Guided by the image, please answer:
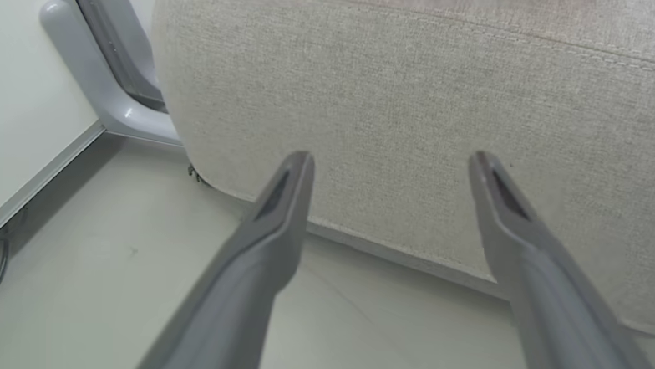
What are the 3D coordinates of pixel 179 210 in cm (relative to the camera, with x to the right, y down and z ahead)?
(-19.5, 3.2, 59.5)

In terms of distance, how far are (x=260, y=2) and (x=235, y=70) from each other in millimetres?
54

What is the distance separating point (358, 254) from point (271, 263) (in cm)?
43.6

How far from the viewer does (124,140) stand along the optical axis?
2.277 feet

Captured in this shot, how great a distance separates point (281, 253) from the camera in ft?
0.29

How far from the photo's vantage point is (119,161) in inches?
26.19

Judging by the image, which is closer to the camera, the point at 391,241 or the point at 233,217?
the point at 391,241

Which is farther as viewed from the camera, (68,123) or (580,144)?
(68,123)

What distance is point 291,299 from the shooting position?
0.49 meters

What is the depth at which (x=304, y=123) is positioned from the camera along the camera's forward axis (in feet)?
1.01

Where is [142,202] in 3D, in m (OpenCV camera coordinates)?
(-0.248, 0.021, 0.612)

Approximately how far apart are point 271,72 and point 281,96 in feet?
0.06

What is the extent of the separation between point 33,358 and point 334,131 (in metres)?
0.42

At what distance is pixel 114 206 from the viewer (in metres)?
0.61

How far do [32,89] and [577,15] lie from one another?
56.4 cm

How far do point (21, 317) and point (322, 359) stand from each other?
1.119 feet

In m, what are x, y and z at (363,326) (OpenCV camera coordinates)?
(0.041, 0.153, 0.460)

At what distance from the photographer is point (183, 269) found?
0.54 metres

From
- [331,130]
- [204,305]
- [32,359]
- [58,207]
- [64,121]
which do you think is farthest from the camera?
[58,207]

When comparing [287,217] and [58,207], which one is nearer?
[287,217]

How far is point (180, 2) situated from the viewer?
320 mm

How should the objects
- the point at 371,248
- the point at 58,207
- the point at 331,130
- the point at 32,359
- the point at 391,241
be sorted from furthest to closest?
the point at 58,207 > the point at 32,359 > the point at 371,248 > the point at 391,241 > the point at 331,130

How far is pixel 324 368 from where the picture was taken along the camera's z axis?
441 millimetres
